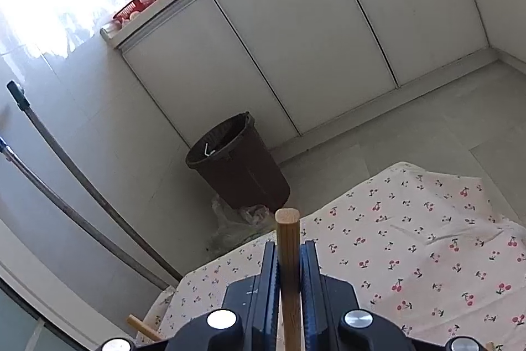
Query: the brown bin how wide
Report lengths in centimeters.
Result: ~21.0 centimetres
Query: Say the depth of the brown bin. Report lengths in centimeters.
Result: ~97.2 centimetres
